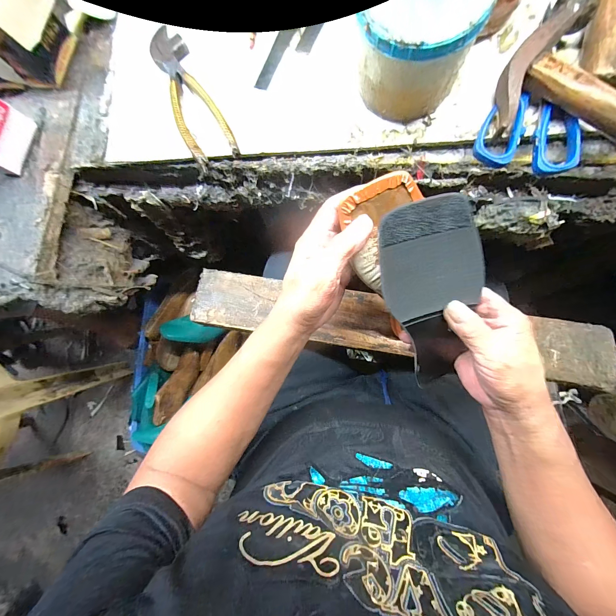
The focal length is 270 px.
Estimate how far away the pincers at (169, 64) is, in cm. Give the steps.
Endpoints: (163, 24), (234, 157)
Physical size ~ 17.3 cm
Size in the image = sqrt((234 - 163)**2 + (157 - 24)**2) = 151 px
Distance = focal length * physical size / size in the image = 270 * 17.3 / 151 = 30.9 cm
